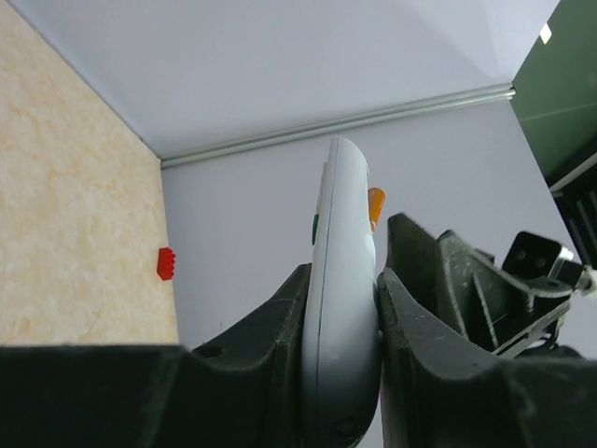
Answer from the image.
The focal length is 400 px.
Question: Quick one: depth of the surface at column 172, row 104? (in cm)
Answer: In this image, the depth of the surface at column 172, row 104 is roughly 88 centimetres.

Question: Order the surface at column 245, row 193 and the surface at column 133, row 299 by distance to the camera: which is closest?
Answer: Looking at the surface at column 245, row 193 and the surface at column 133, row 299, the camera sits closer to the surface at column 133, row 299.

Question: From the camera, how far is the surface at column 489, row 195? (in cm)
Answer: The distance between the lens and the surface at column 489, row 195 is 96 centimetres.

